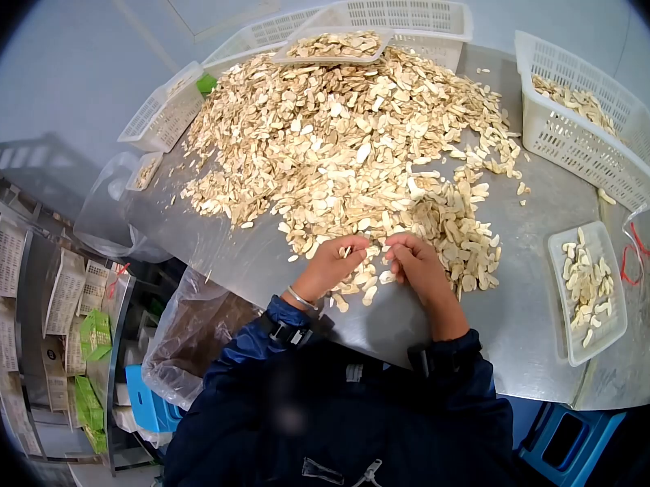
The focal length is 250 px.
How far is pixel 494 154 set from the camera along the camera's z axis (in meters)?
0.458

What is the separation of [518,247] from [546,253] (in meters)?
0.072

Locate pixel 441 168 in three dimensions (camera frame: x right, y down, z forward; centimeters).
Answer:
(25.5, -16.4, 48.6)

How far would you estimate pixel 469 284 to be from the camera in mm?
382

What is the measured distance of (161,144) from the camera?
910mm

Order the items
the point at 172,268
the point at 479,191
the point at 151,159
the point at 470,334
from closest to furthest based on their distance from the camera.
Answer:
1. the point at 470,334
2. the point at 479,191
3. the point at 151,159
4. the point at 172,268

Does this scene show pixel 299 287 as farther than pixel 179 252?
No

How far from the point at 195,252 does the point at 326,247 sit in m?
0.436

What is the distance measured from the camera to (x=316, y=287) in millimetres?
378

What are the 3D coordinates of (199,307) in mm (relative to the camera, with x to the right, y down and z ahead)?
(-457, 234, 800)

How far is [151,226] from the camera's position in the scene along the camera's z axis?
0.812 m

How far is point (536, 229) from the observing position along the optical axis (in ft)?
1.219

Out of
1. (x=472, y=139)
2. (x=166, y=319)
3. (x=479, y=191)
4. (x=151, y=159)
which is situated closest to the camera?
(x=479, y=191)

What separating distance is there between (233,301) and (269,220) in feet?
1.991

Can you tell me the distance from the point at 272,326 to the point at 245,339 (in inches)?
2.35

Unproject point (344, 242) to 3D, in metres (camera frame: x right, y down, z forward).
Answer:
(0.032, -0.002, 0.409)

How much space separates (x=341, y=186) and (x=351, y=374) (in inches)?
14.94

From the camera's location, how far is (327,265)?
0.382 meters

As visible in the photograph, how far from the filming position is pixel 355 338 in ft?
1.407

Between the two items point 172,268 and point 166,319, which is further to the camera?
point 172,268

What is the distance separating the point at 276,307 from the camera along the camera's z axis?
37.2 centimetres

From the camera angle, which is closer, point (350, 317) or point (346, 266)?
point (346, 266)

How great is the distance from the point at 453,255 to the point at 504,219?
0.147 m
